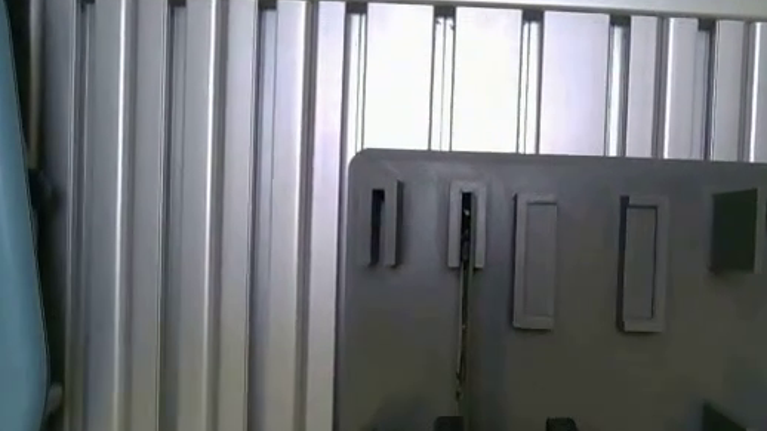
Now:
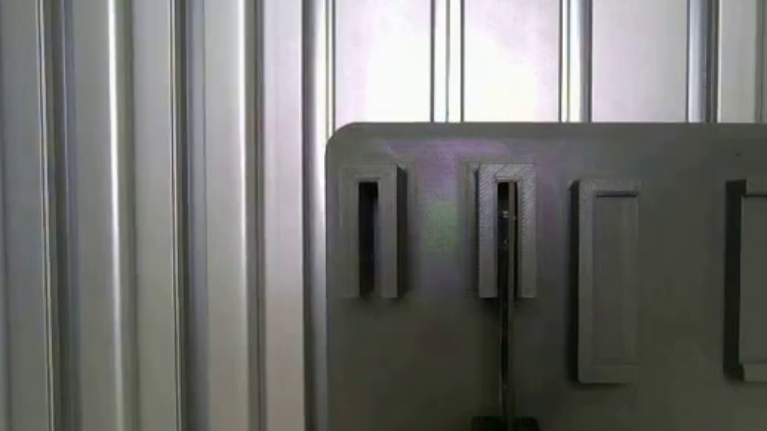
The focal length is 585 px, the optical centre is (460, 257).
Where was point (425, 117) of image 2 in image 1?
[422, 146]
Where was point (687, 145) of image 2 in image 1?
[591, 171]
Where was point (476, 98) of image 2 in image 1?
[460, 134]
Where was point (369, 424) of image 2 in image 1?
[374, 348]
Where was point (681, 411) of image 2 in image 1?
[585, 351]
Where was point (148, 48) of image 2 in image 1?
[238, 89]
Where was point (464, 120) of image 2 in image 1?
[448, 148]
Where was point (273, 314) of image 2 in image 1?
[313, 273]
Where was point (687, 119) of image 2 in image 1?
[601, 153]
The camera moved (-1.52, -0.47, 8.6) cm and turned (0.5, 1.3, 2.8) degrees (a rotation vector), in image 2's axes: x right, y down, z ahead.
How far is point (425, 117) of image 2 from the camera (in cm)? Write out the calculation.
Same point in image 1: (422, 146)
Lens distortion: small
Without the rotation = (422, 146) rotated by (-0.5, -1.3, -2.8) degrees = (403, 153)
Disparity in y = 153 - 117 = 36 px
Pixels from centre = 153 - 257 = -104 px
Depth = (focal length * move down - pixels from centre * move ahead) / disparity = (585 * (-0.47) - (-104) * 8.6) / 36 = (-274.95 - (-894.4)) / 36 = 619.45 / 36 = 17.2 cm
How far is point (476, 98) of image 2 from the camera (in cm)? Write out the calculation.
Same point in image 1: (460, 134)
Lens distortion: small
Without the rotation = (460, 134) rotated by (-0.5, -1.3, -2.8) degrees = (441, 140)
Disparity in y = 140 - 98 = 42 px
Pixels from centre = 140 - 257 = -117 px
Depth = (focal length * move down - pixels from centre * move ahead) / disparity = (585 * (-0.47) - (-117) * 8.6) / 42 = (-274.95 - (-1006.2)) / 42 = 731.25 / 42 = 17.4 cm
